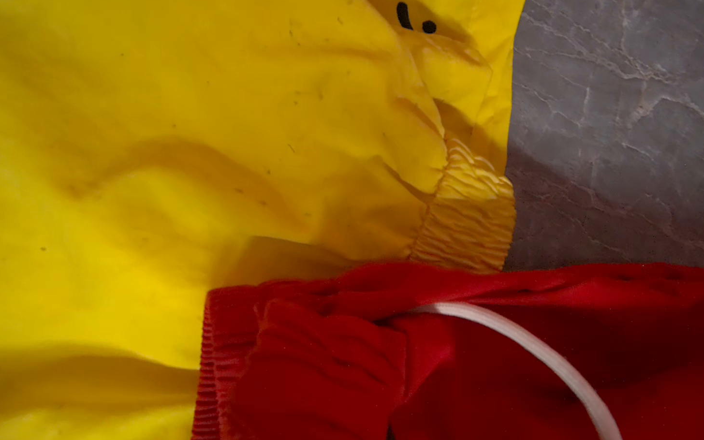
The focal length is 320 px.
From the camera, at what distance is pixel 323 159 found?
0.137 m

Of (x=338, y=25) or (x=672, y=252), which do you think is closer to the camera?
(x=338, y=25)

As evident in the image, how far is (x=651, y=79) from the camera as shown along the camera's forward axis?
0.200 metres

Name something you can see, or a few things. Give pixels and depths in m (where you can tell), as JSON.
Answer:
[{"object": "bunched red waistband", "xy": [320, 389]}, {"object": "yellow cloth", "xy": [99, 149], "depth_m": 0.122}, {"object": "pale drawstring", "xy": [576, 375]}]

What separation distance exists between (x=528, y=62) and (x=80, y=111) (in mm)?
217

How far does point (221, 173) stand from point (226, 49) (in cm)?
4.3

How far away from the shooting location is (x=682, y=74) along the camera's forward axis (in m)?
0.203

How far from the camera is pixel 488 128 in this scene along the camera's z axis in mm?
177

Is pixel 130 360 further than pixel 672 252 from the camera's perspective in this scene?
No

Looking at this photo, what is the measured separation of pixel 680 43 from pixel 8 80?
1.112ft

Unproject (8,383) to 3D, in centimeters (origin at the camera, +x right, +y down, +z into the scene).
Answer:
(-13.6, 6.1, 12.9)

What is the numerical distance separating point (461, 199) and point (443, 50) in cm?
6.4

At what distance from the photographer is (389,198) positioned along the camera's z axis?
13.9 centimetres

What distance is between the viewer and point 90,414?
0.421 feet

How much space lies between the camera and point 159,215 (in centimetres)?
12.3

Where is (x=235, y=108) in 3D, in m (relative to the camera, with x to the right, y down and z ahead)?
(-0.046, -0.041, 0.131)

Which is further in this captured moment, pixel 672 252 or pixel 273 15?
pixel 672 252

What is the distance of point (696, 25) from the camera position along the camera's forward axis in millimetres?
203
